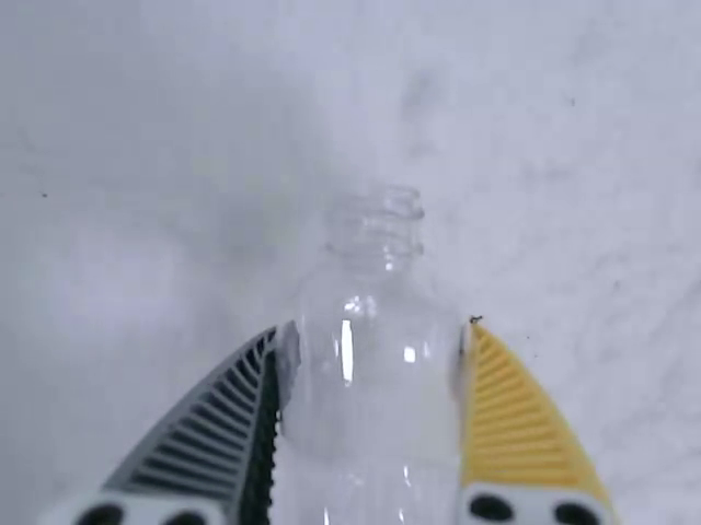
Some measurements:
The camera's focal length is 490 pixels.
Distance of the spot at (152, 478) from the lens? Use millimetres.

77

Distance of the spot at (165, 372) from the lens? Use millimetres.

153

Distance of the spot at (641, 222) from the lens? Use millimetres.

138

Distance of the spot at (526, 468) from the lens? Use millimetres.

82

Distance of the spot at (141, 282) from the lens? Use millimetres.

145

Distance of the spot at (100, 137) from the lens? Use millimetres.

133

